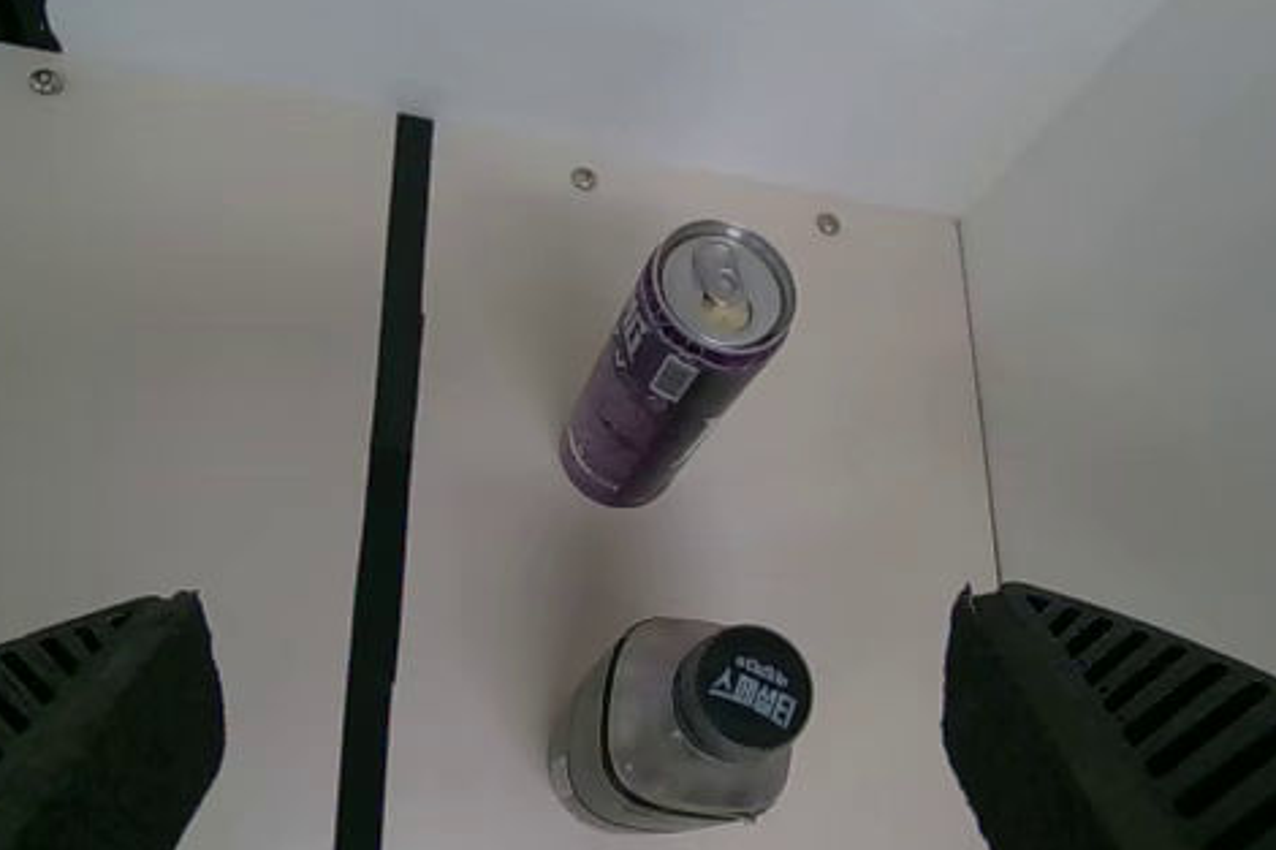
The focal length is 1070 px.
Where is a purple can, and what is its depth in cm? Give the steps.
Pixel: (707, 313)
Opposite edges: (612, 334), (734, 395)
Span in pixels = √((734 - 612)² + (395 - 334)²) = 136 px
Actual span ≈ 5.2 cm
Distance = focal length · actual span / span in pixels = 1070 · 5.2 / 136 = 40.9 cm
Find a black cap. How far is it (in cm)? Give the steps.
Pixel: (745, 685)
Opposite edges: (743, 625), (743, 759)
Span in pixels = 759 - 625 = 134 px
Actual span ≈ 4.0 cm
Distance = focal length · actual span / span in pixels = 1070 · 4.0 / 134 = 31.9 cm
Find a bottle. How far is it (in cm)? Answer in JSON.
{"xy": [677, 729], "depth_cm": 33.1}
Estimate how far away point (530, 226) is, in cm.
54.4
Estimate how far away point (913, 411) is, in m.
0.58
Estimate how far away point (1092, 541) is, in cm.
50.1
